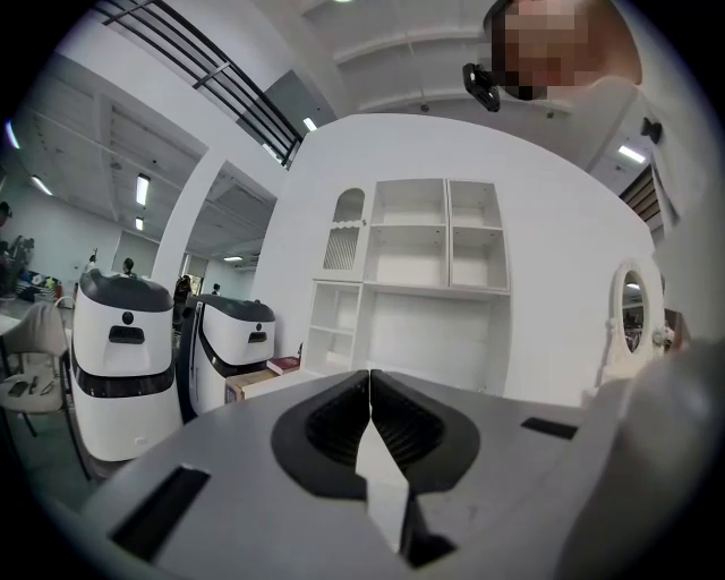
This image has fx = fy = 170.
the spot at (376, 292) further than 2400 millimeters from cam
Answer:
No.
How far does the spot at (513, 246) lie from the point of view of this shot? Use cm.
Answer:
Approximately 87.1 centimeters.
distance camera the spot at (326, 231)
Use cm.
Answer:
Approximately 97.1 centimeters.
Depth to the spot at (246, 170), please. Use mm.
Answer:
Approximately 1411 millimeters.
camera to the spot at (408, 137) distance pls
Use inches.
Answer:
Approximately 52.6 inches.
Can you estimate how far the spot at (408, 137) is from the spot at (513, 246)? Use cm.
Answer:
Approximately 139.8 centimeters.
